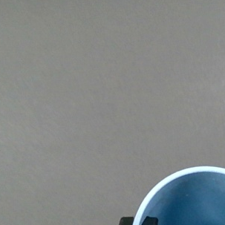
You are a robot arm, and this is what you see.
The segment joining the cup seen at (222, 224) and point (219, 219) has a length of 0.4 cm.
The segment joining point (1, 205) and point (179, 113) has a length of 17.5 cm.
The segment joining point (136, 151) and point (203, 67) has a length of 10.7 cm.
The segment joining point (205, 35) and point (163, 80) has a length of 6.6 cm.
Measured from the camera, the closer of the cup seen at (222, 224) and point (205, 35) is the cup seen at (222, 224).
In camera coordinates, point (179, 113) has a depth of 26.8 cm.
